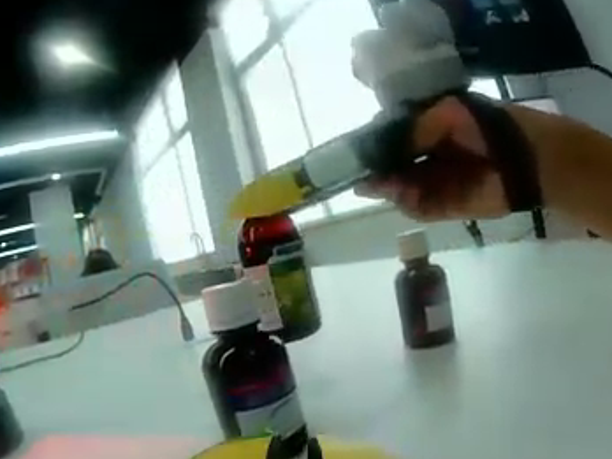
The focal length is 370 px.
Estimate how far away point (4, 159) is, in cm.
289.8
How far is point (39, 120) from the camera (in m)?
2.748
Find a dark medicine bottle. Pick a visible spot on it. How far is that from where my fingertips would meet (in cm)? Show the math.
Where the fingertips would meet: pixel (272, 427), depth ~ 12.4 cm
Dark medicine bottle: pixel (271, 245), depth ~ 25.6 cm
Ahead = object depth - fingertip depth = 25.6 - 12.4 = 13.2 cm
Right of the fingertips ~ -0.3 cm
Down from the fingertips ~ -7.7 cm
Straight-line distance = sqrt(ahead**2 + right**2 + down**2) = sqrt(13.2**2 + (-0.3)**2 + (-7.7)**2) = 15.3 cm
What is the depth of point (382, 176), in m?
0.224
